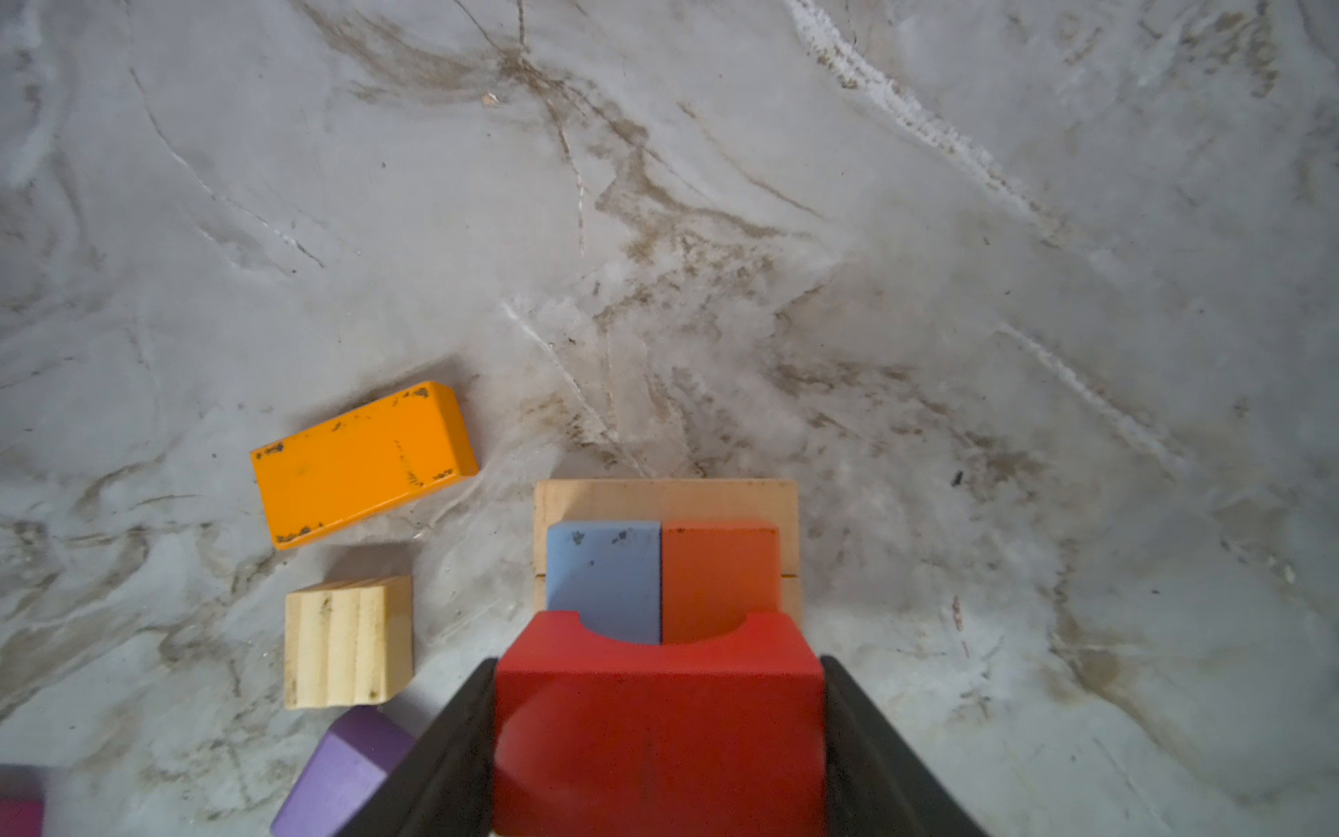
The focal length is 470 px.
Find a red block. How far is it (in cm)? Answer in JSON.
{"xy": [648, 739], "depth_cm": 8.0}
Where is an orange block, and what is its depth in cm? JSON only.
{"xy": [392, 451], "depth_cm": 13.8}
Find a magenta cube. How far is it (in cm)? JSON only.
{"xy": [365, 745], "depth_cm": 13.2}
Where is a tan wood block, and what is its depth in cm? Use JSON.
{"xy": [346, 620], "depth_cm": 13.4}
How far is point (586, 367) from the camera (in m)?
0.152
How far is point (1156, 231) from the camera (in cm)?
15.0
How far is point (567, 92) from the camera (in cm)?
16.0
